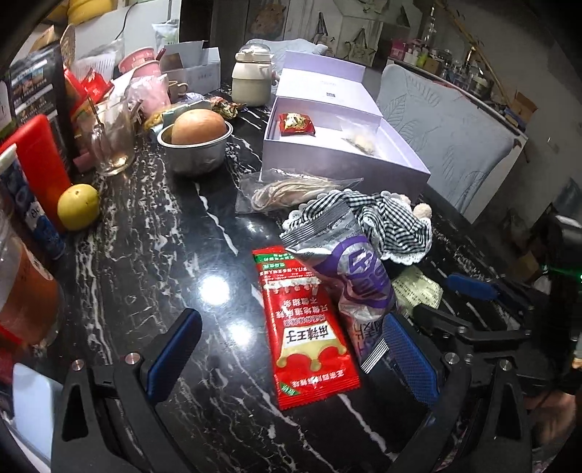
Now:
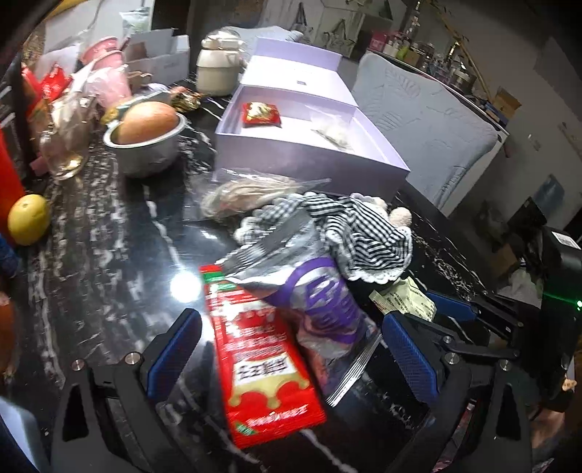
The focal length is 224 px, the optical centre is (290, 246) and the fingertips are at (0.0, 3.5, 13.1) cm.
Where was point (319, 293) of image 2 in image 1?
[358, 262]
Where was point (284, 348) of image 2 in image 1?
[326, 317]
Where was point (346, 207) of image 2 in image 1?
[377, 201]
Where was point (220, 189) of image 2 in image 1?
[268, 187]
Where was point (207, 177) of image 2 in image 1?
[253, 178]
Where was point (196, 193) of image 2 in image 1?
[244, 190]
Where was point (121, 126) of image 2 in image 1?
[172, 129]
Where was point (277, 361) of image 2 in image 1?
[320, 327]
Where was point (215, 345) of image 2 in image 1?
[264, 313]
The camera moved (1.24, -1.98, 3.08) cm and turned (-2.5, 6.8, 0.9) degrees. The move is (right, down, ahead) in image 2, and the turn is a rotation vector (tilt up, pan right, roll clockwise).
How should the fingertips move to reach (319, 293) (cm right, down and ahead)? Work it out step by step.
In image 1: (358, 262)
Lens distortion: small
Corrected for the turn = (358, 262) rotated by (2.5, -6.8, -0.9) degrees = (330, 251)
Shift in y = 251 − 293 = -42 px
Pixels from centre = 251 − 246 = 5 px
Depth = (focal length × move down − pixels from centre × move ahead) ÷ shift = (224 × (-1.98) − 5 × 3.08) ÷ (-42) = (-443.52 − 15.4) ÷ (-42) = -458.92 ÷ (-42) = 10.9 cm
Right of the camera = (x − centre x) × depth ÷ focal length = (319 − 290) × 10.9 ÷ 224 = 1.4 cm
Down from the camera = (y − centre y) × depth ÷ focal length = (293 − 246) × 10.9 ÷ 224 = 2.3 cm
Offset = (right, down, depth) − fingertips = (1.4, 2.3, 10.9) − (0.0, 3.5, 13.1) = (1.4, -1.2, -2.2) cm
Is that point where the fingertips would close? maybe
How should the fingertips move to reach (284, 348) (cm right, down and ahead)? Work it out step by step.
In image 1: (326, 317)
Lens distortion: too large to triangulate
Depth by eye ≈ 13.4 cm
Right of the camera ≈ -0.4 cm
Down from the camera ≈ 6.6 cm
Offset = (right, down, depth) − fingertips = (-0.4, 6.6, 13.4) − (0.0, 3.5, 13.1) = (-0.4, 3.1, 0.3) cm
Is that point where the fingertips would close? no
